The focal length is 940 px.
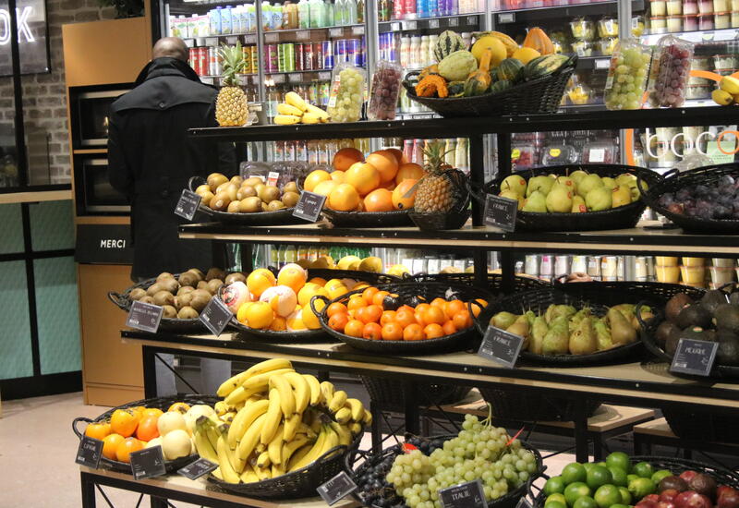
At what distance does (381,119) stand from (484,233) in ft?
2.04

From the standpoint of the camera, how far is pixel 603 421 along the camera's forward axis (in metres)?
3.44

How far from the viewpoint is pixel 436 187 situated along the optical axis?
3119mm

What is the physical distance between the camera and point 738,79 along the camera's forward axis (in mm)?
2766

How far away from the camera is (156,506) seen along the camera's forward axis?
364 centimetres

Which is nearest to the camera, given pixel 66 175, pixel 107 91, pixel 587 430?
pixel 587 430

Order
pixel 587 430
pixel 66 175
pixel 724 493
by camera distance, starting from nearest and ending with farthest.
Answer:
pixel 724 493
pixel 587 430
pixel 66 175

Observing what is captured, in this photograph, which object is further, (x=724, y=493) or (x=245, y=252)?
(x=245, y=252)

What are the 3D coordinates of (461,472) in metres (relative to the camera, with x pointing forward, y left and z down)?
(2.69, -0.26, 0.62)

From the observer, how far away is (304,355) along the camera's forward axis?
3266mm

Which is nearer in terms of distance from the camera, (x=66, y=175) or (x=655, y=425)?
(x=655, y=425)

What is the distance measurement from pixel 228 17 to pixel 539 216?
4.25m

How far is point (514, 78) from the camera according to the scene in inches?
117

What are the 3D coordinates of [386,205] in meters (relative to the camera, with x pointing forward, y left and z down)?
(3.35, -0.06, -0.17)

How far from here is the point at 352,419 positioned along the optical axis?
3146 millimetres

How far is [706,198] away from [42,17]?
6.34m

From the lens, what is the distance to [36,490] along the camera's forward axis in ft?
15.5

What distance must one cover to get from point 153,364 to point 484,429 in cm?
154

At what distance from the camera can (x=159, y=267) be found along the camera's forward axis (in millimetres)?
5086

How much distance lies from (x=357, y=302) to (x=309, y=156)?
11.4 feet

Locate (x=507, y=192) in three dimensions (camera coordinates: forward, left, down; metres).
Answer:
(3.09, -0.45, -0.20)

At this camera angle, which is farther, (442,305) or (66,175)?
(66,175)

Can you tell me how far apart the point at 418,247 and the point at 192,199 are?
1008mm
